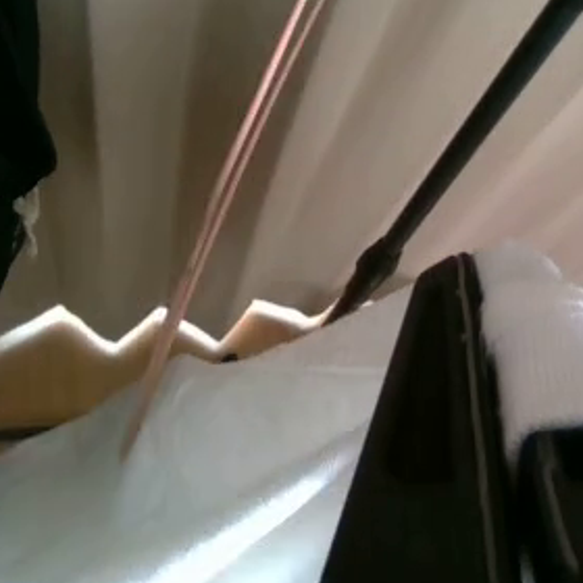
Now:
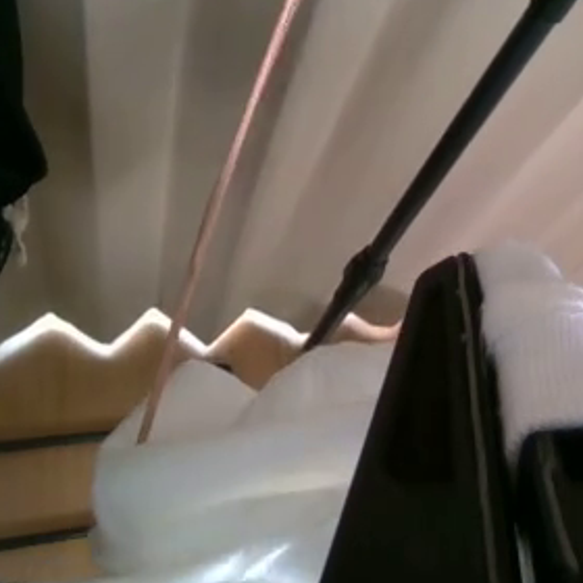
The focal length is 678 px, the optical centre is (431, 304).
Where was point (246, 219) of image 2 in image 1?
[255, 211]
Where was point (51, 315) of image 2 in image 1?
[59, 307]
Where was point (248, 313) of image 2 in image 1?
[256, 304]
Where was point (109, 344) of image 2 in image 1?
[115, 335]
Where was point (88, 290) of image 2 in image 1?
[93, 282]
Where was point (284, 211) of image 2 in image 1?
[292, 203]
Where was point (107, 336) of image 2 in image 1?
[113, 327]
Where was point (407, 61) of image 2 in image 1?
[419, 53]
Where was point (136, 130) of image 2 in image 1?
[145, 120]
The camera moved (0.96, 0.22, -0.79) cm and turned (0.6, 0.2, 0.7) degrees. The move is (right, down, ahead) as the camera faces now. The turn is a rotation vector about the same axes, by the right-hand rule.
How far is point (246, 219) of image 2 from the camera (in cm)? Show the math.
Same point in image 1: (255, 211)
Lens distortion: small
Corrected for the turn = (255, 211) rotated by (-0.6, -0.2, -0.7) degrees = (252, 220)
Disparity in x = 252 - 246 = 6 px, too small to triangulate
Depth: about 106.5 cm
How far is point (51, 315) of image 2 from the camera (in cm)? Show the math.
Same point in image 1: (59, 307)
Lens distortion: small
Corrected for the turn = (59, 307) rotated by (-0.6, -0.2, -0.7) degrees = (56, 319)
Disparity in x = 56 - 51 = 5 px, too small to triangulate
Depth: about 120.9 cm
